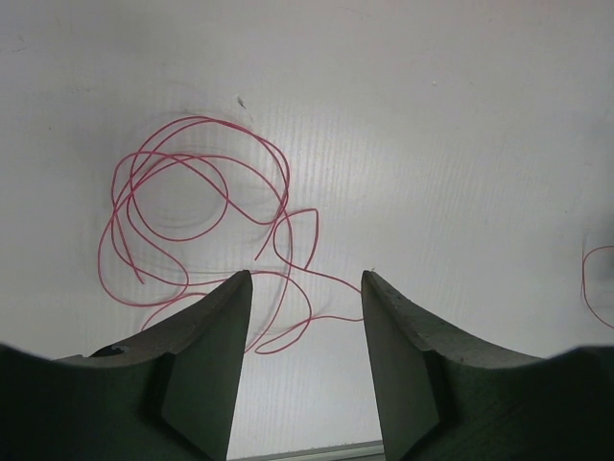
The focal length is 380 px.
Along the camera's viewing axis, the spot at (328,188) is 10.3 inches out.
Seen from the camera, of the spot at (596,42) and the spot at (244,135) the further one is the spot at (596,42).
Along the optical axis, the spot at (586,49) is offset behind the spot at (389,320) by 7.5 inches.
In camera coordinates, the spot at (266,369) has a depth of 11.3 inches.
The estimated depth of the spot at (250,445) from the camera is 12.0 inches.
